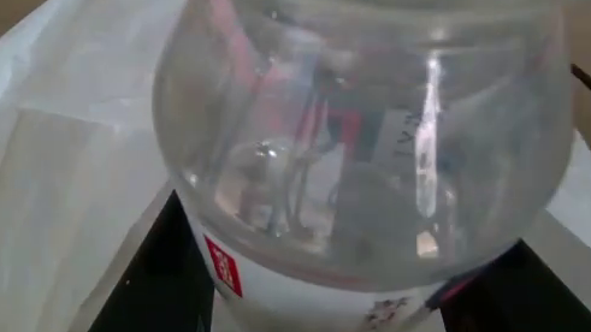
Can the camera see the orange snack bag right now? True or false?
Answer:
false
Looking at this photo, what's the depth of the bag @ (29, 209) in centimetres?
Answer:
16.7
